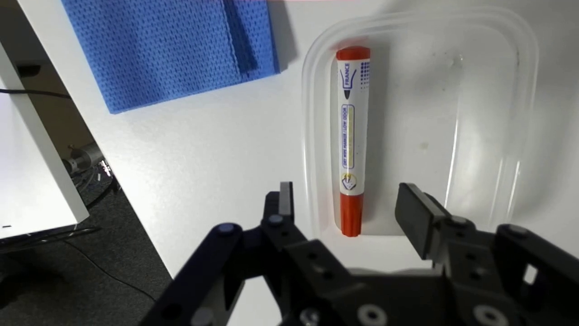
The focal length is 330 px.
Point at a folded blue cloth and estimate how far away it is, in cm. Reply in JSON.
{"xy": [172, 49], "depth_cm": 22.4}
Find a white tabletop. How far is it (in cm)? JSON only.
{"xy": [225, 150], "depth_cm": 25.6}
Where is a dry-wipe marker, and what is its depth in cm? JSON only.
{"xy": [353, 131], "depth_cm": 21.7}
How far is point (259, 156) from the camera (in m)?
0.26
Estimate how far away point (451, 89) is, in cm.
22.0
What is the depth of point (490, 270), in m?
0.10
